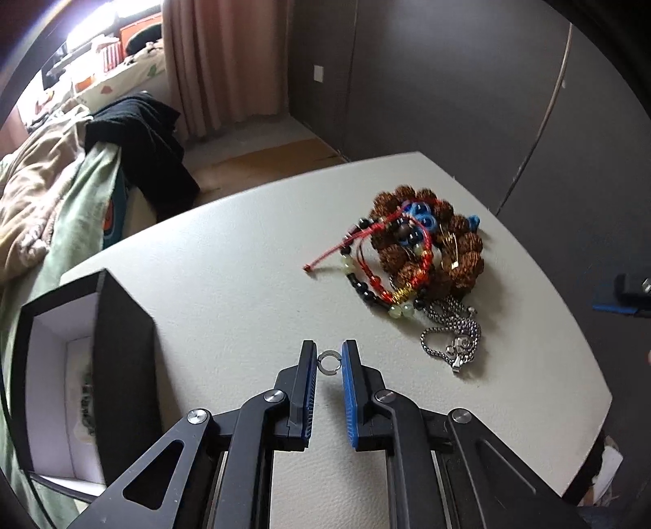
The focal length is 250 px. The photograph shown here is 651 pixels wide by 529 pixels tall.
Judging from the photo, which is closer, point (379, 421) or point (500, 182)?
point (379, 421)

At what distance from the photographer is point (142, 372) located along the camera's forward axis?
0.105 m

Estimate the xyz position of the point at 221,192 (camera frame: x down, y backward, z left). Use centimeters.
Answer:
(-36.1, -89.1, 42.4)

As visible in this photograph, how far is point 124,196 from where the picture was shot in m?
0.444

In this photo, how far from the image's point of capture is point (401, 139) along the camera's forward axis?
2.259 ft

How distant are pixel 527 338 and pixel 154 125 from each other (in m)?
1.084

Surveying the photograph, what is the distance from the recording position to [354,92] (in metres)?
0.762

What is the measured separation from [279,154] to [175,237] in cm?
104.3

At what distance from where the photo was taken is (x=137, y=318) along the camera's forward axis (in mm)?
116

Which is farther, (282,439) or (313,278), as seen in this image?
(313,278)

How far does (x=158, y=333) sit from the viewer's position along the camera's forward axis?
134mm

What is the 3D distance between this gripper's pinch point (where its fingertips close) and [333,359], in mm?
8

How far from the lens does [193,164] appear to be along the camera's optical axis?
1016 millimetres

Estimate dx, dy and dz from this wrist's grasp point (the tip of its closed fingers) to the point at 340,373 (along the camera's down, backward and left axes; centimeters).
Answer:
(1.4, 0.1, -0.7)

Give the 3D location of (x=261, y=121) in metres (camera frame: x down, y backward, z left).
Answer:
(-0.991, -1.265, 0.401)

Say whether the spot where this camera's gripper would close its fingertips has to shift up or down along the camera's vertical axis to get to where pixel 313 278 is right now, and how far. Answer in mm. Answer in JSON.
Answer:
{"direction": "up", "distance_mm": 37}

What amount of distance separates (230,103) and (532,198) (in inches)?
57.42

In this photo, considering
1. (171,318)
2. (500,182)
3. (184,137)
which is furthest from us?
(184,137)

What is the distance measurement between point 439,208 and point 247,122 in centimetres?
150.2

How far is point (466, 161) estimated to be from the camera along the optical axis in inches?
20.35

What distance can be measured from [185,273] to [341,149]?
1074mm

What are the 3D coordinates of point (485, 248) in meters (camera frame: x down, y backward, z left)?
(-0.030, -0.183, -0.135)

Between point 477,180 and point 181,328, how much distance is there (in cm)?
66.8

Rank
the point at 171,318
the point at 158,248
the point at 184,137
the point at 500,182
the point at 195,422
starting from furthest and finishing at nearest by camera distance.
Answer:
the point at 184,137
the point at 500,182
the point at 158,248
the point at 171,318
the point at 195,422

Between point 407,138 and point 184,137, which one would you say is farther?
point 184,137

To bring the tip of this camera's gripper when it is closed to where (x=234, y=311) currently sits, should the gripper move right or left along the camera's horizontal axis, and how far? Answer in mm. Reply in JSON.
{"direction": "left", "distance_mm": 57}

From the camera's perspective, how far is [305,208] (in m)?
0.198
